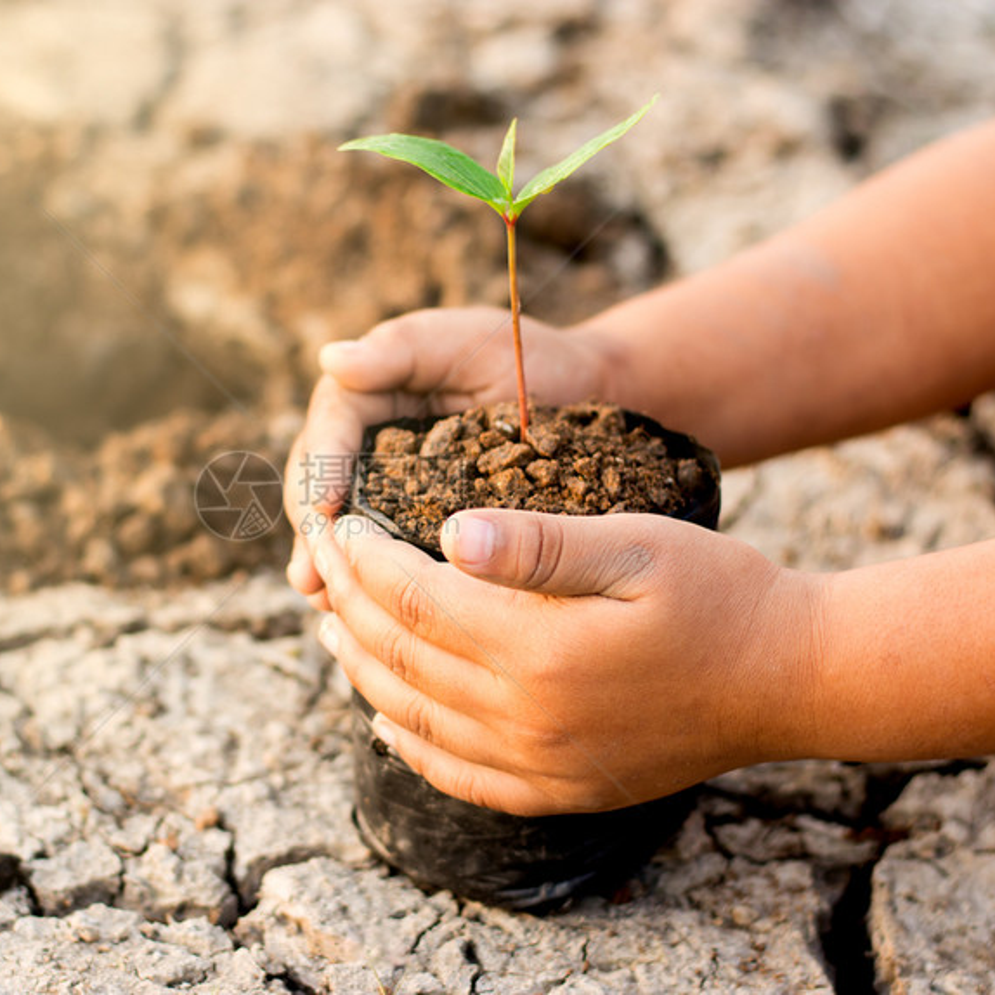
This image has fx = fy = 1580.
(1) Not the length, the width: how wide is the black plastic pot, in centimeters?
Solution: roughly 9.4 cm
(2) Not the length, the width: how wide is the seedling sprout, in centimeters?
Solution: roughly 7.7 cm
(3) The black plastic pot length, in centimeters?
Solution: roughly 14.4 cm
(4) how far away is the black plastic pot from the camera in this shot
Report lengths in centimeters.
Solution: roughly 43.7 cm
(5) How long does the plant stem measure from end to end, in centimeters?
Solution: roughly 5.8 cm
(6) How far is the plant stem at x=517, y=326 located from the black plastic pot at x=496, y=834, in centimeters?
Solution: roughly 14.1 cm
